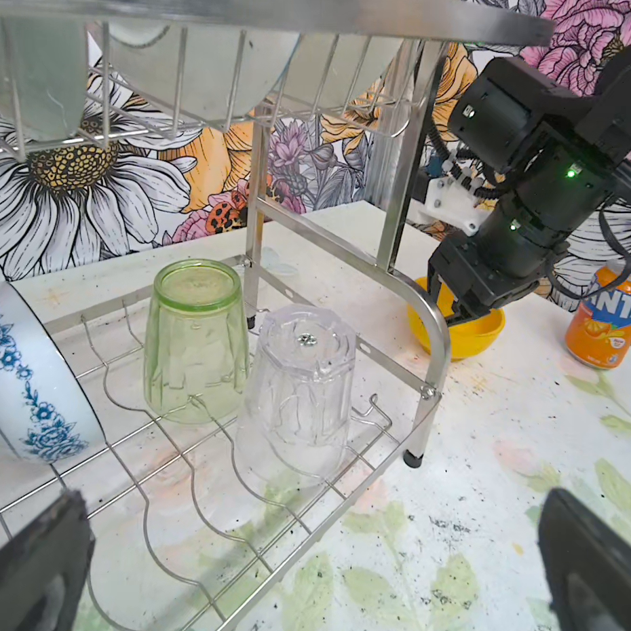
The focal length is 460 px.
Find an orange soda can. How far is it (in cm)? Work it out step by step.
Position in the image: (611, 317)
Opposite edges: (587, 363), (629, 280)
Apparent size = sqrt((629 - 587)^2 + (363 - 280)^2) = 93 px
Real size ≈ 10.8 cm
Distance from the camera = focal length * real size / apparent size = 460 * 10.8 / 93 = 53.4 cm
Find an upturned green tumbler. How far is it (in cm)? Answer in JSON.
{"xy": [193, 339], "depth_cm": 31.3}
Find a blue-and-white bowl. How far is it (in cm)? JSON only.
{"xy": [20, 373], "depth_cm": 25.1}
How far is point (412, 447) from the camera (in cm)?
39.6
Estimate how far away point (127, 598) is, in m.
0.29
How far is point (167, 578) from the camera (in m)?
0.30
